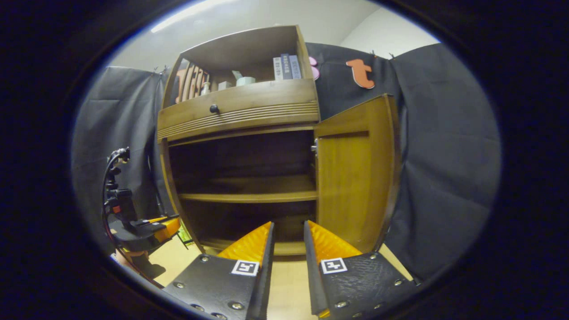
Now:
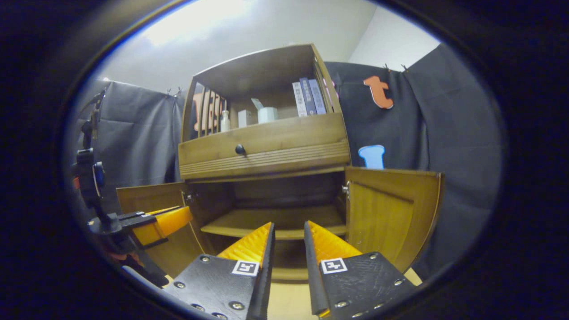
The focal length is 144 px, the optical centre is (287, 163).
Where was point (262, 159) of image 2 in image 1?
[234, 117]
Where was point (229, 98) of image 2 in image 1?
[212, 73]
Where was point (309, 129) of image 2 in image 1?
[281, 91]
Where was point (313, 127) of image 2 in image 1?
[285, 89]
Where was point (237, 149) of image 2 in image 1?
[211, 108]
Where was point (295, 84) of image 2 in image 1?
[275, 59]
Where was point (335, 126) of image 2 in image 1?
[306, 88]
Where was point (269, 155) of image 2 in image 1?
[241, 113]
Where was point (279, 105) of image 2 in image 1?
[259, 78]
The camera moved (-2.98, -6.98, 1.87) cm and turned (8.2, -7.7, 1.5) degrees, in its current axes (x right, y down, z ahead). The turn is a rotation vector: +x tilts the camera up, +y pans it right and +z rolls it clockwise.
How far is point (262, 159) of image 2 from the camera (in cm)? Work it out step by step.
Same point in image 1: (234, 117)
Lens distortion: too large to triangulate
Depth ≈ 34.6 cm
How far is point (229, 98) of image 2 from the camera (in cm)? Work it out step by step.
Same point in image 1: (212, 73)
Lens distortion: too large to triangulate
Depth ≈ 74.3 cm
